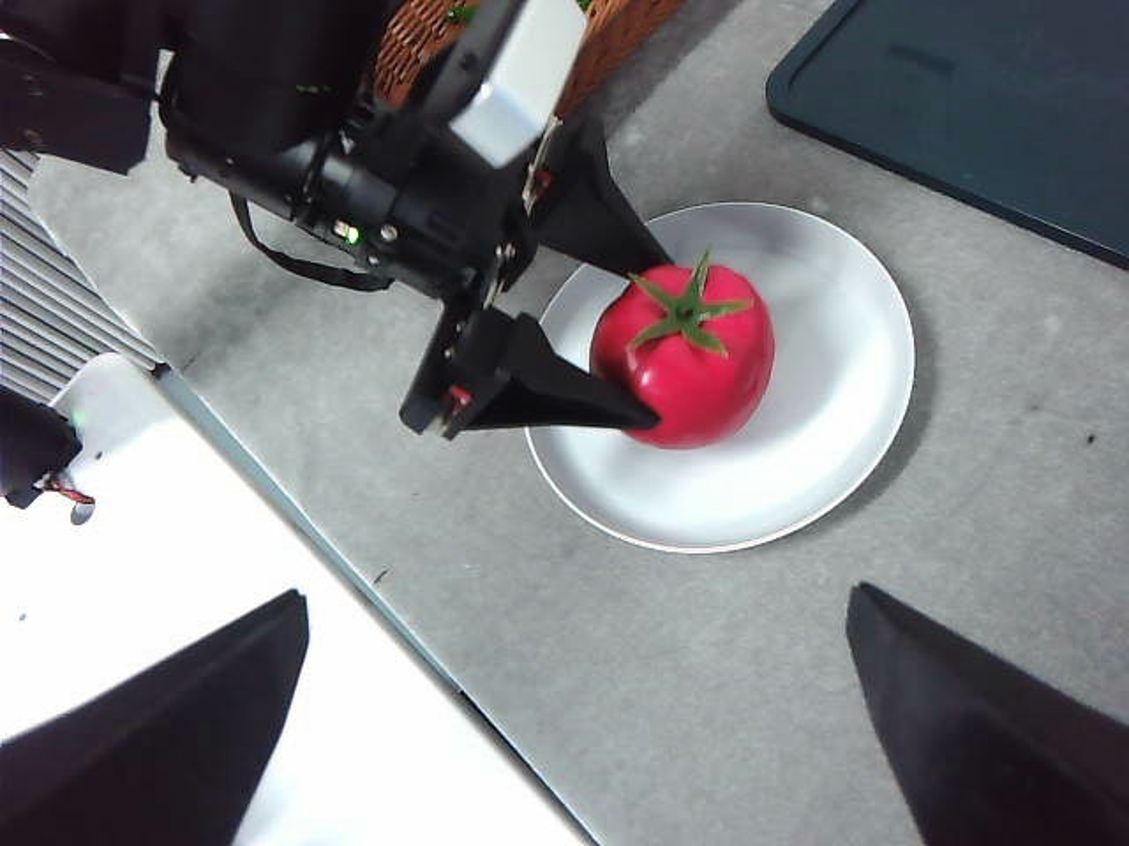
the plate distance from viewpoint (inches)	14.1
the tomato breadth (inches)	2.8
